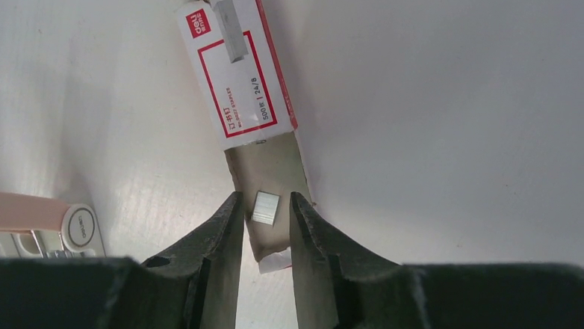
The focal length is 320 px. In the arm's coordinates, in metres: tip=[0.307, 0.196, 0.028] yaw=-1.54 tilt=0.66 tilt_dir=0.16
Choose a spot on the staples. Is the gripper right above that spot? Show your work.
Staples: pixel (265, 208)
Spot straight below the gripper: (270, 185)
Offset right in the image ≈ -0.002 m
Offset up in the image ≈ -0.013 m
Image right, in the arm's axes = (cos(yaw), sin(yaw)) = (cos(-1.54), sin(-1.54)) = (0.031, -1.000)
Image up, in the arm's axes = (-sin(yaw), cos(yaw)) = (1.000, 0.031)
Move = offset right * image right + offset up * image up = -0.002 * (0.031, -1.000) + (-0.013) * (1.000, 0.031) = (-0.013, 0.002) m
Goal = tip + move = (0.307, 0.196) + (-0.013, 0.002) = (0.294, 0.198) m
Distance to move = sqrt((-0.013)^2 + 0.002^2) = 0.013 m
Lined up (within 0.02 m)? 0.013 < 0.02, so yes
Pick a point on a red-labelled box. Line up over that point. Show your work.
Red-labelled box: pixel (246, 75)
Spot straight below the gripper: (270, 185)
Offset right in the image ≈ -0.009 m
Offset up in the image ≈ 0.055 m
Image right, in the arm's axes = (cos(yaw), sin(yaw)) = (cos(-1.54), sin(-1.54)) = (0.031, -1.000)
Image up, in the arm's axes = (-sin(yaw), cos(yaw)) = (1.000, 0.031)
Move = offset right * image right + offset up * image up = -0.009 * (0.031, -1.000) + 0.055 * (1.000, 0.031) = (0.055, 0.011) m
Goal = tip + move = (0.307, 0.196) + (0.055, 0.011) = (0.362, 0.207) m
Distance to move = sqrt(0.055^2 + 0.011^2) = 0.056 m
Already lined up (within 0.02 m)? 0.056 >= 0.02, so no
